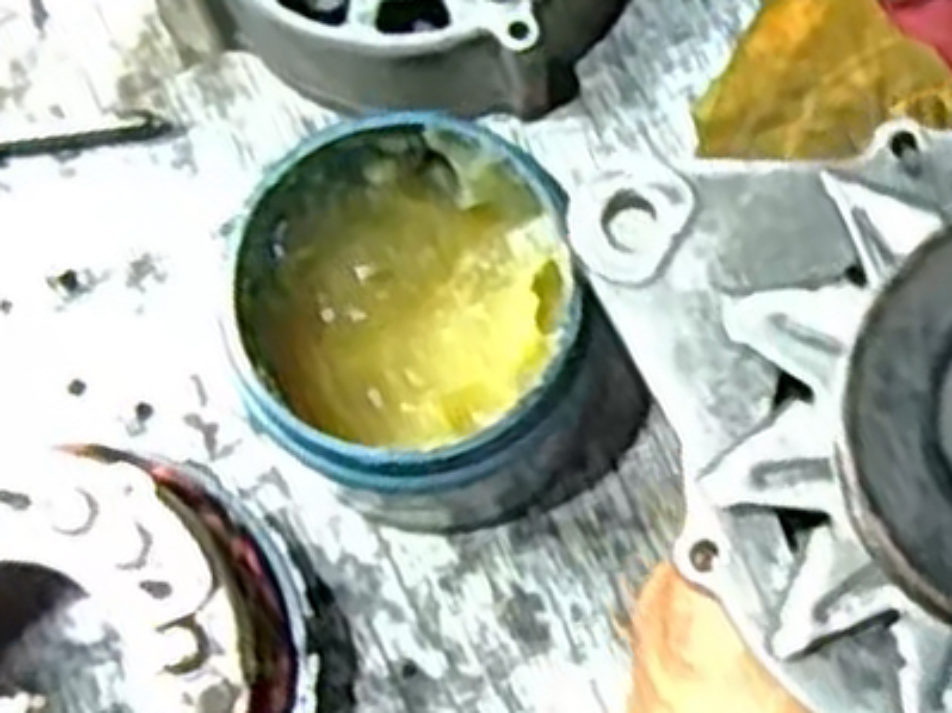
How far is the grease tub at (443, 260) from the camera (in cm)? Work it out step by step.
Endpoints: (434, 115), (434, 536)
Actual size ≈ 11.1 cm
Apparent size = 536 − 115 = 421 px
Focal length ≈ 1750 px
Distance = focal length × actual size ÷ apparent size = 1750 × 11.1 ÷ 421 = 46.1 cm
